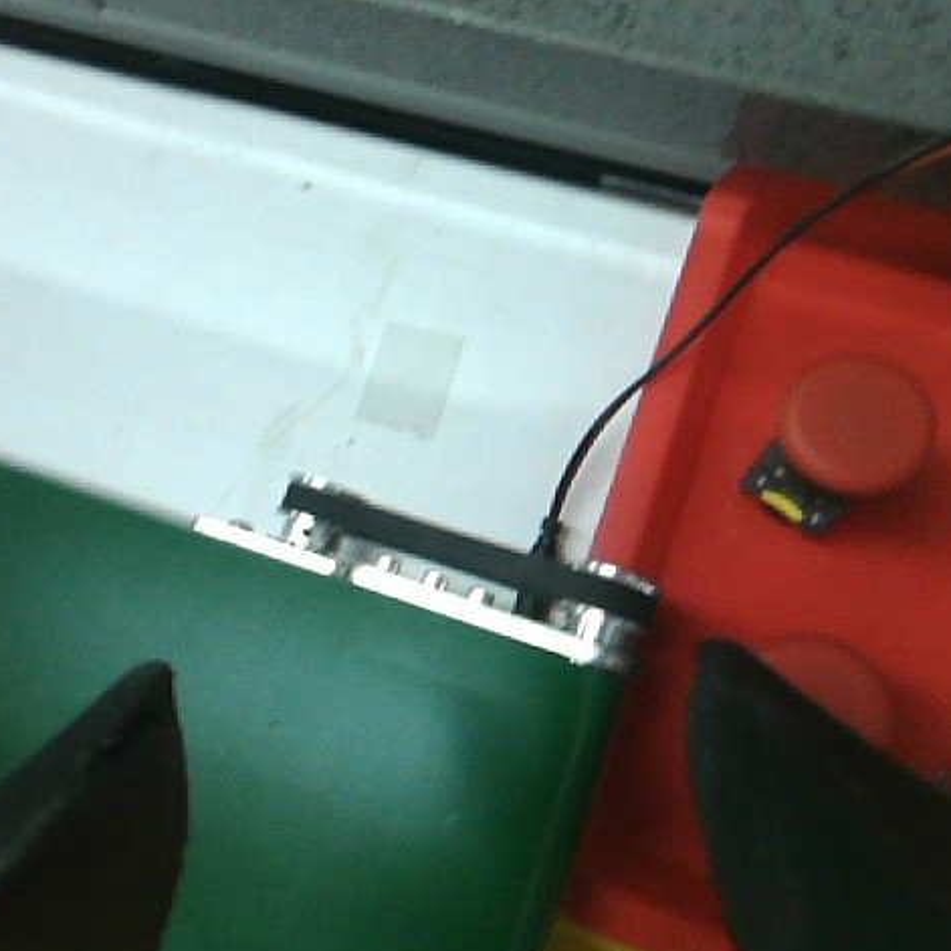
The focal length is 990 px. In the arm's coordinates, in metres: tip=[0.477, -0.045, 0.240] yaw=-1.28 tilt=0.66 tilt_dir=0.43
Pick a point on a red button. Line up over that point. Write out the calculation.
Red button: pixel (859, 425)
Spot straight below the gripper: (509, 748)
Offset right in the picture ≈ 0.093 m
Offset up in the picture ≈ 0.079 m
Picture right, in the arm's axes = (cos(yaw), sin(yaw)) = (cos(-1.28), sin(-1.28)) = (0.287, -0.958)
Picture up, in the arm's axes = (-sin(yaw), cos(yaw)) = (0.958, 0.287)
Move = offset right · picture right + offset up · picture up = 0.093 · (0.287, -0.958) + 0.079 · (0.958, 0.287) = (0.102, -0.066) m
New position = tip + move = (0.477, -0.045) + (0.102, -0.066) = (0.579, -0.111) m
Length of the move = √(0.102² + (-0.066)²) = 0.121 m
Lined up already (within 0.02 m)? 0.121 ≥ 0.02, so no
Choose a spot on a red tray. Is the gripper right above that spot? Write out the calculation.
Red tray: pixel (943, 580)
Spot straight below the gripper: (509, 748)
Offset right in the picture ≈ 0.134 m
Offset up in the picture ≈ 0.050 m
Picture right, in the arm's axes = (cos(yaw), sin(yaw)) = (cos(-1.28), sin(-1.28)) = (0.287, -0.958)
Picture up, in the arm's axes = (-sin(yaw), cos(yaw)) = (0.958, 0.287)
Move = offset right · picture right + offset up · picture up = 0.134 · (0.287, -0.958) + 0.050 · (0.958, 0.287) = (0.086, -0.114) m
New position = tip + move = (0.477, -0.045) + (0.086, -0.114) = (0.563, -0.159) m
Length of the move = √(0.086² + (-0.114)²) = 0.143 m
Lined up (within 0.02 m)? 0.143 ≥ 0.02, so no
